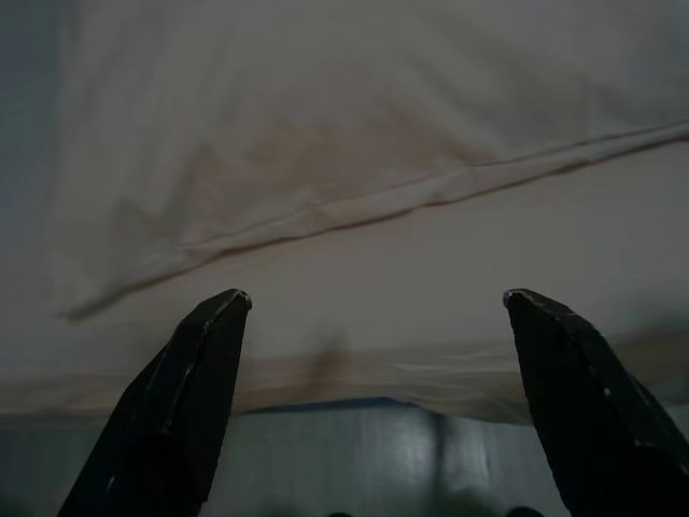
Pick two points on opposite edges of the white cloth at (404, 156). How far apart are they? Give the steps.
Real span ≈ 31.8 cm
Opposite edges: (61, 156), (604, 156)
Span in pixels = 604 - 61 = 543 px
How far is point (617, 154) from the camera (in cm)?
29.0
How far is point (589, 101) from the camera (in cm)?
23.8
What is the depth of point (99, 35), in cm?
23.9
